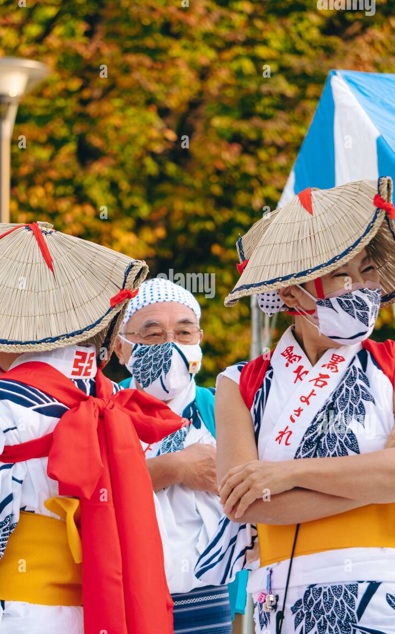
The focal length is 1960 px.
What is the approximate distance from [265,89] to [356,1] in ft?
8.45

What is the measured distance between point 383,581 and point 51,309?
108cm

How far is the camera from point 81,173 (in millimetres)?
20737

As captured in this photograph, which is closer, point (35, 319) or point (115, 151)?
point (35, 319)

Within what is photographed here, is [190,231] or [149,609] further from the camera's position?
[190,231]

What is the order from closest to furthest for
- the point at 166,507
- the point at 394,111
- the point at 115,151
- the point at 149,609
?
the point at 149,609 → the point at 166,507 → the point at 394,111 → the point at 115,151

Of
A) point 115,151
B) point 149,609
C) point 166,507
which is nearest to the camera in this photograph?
point 149,609

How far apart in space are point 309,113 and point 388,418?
17.6 m

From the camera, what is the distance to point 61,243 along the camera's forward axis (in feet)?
17.0

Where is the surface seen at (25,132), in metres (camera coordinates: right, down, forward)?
(-1.82, -1.96, 20.76)

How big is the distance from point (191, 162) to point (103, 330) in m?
16.7

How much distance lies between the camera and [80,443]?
15.2ft

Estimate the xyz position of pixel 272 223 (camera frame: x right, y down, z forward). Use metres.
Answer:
(0.20, -0.25, 5.29)

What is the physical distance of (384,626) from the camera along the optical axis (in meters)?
4.53

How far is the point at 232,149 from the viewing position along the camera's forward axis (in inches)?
839

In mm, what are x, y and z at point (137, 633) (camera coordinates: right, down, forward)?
(-142, 748, 4635)

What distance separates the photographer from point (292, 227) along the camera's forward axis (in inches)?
202

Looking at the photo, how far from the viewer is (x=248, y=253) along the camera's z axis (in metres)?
5.60

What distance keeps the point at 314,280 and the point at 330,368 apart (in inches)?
8.9

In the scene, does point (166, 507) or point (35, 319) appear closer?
point (35, 319)

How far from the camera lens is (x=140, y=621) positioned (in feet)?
15.3

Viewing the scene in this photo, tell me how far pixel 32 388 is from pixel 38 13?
16.6 metres

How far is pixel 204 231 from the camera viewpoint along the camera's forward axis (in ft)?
70.9
